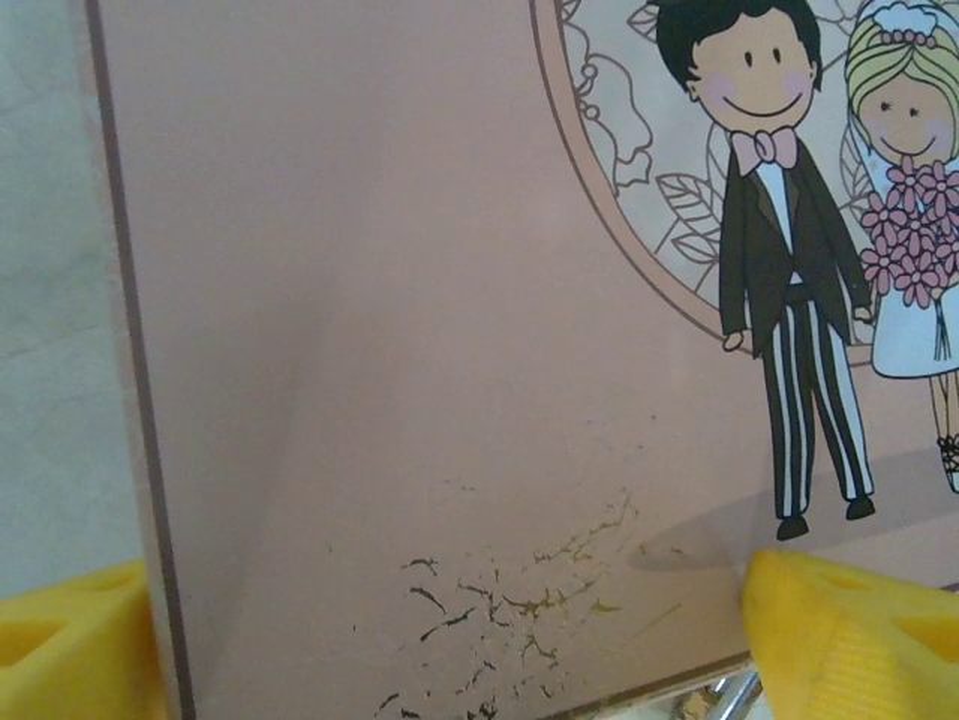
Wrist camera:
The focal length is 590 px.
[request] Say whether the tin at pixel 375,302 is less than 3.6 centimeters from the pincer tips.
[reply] no
